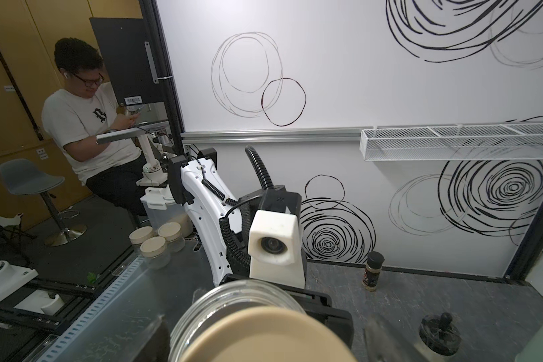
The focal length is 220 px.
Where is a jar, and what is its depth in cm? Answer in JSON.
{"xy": [170, 229], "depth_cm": 81.8}
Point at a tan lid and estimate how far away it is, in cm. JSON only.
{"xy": [145, 232], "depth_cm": 81.1}
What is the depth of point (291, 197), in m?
0.171
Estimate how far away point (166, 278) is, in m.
0.729
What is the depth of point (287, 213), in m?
0.158
